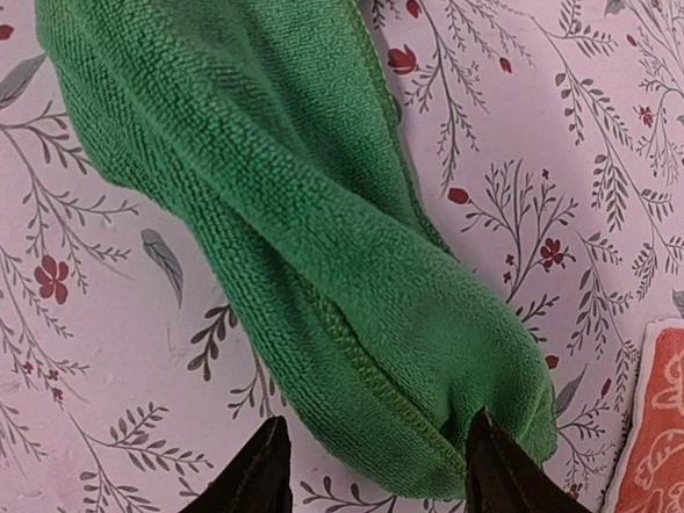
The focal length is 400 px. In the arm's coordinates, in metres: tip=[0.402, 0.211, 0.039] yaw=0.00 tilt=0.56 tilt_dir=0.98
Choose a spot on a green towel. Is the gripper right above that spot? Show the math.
Green towel: pixel (225, 94)
Where the gripper would land: (366, 418)
Offset right in the picture ≈ -0.034 m
Offset up in the picture ≈ 0.078 m
Picture right, in the arm's axes = (cos(yaw), sin(yaw)) = (cos(0.00), sin(0.00)) = (1.000, 0.000)
Picture up, in the arm's axes = (-sin(yaw), cos(yaw)) = (0.000, 1.000)
Move = offset right * picture right + offset up * picture up = -0.034 * (1.000, 0.000) + 0.078 * (0.000, 1.000) = (-0.034, 0.078) m
Target = tip + move = (0.402, 0.211) + (-0.034, 0.078) = (0.368, 0.289) m
Distance to move = sqrt((-0.034)^2 + 0.078^2) = 0.085 m
Lined up (within 0.02 m)? 0.085 >= 0.02, so no
